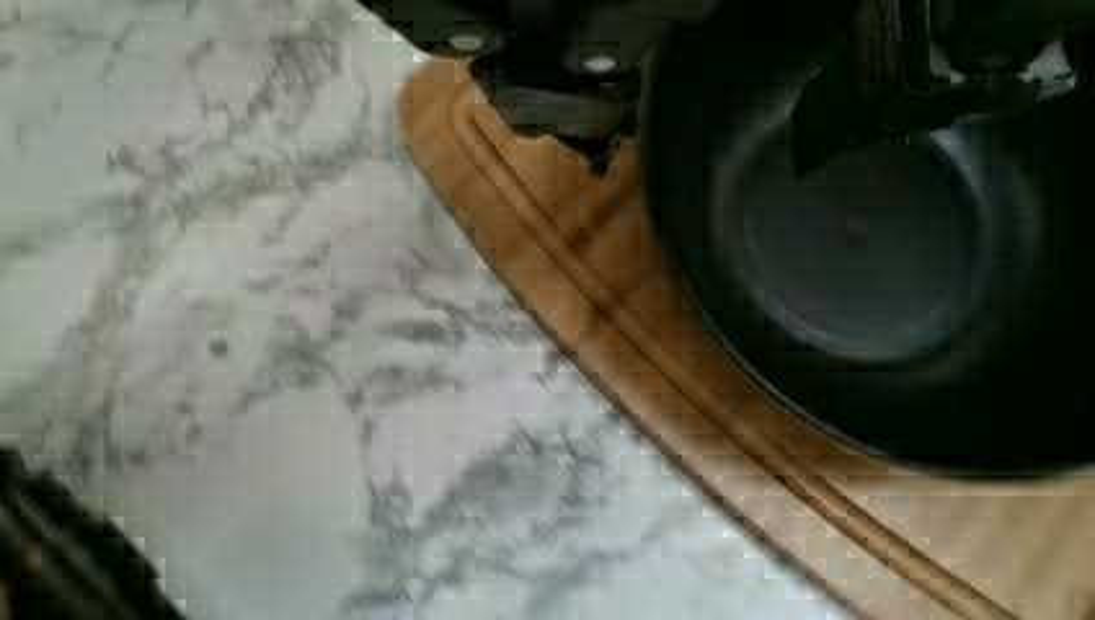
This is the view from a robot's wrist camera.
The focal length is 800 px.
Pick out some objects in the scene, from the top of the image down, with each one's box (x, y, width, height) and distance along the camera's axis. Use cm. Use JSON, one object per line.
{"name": "black bowl", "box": [643, 0, 452, 478], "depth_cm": 26.9}
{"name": "wooden cutting board", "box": [400, 59, 695, 561], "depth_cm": 26.9}

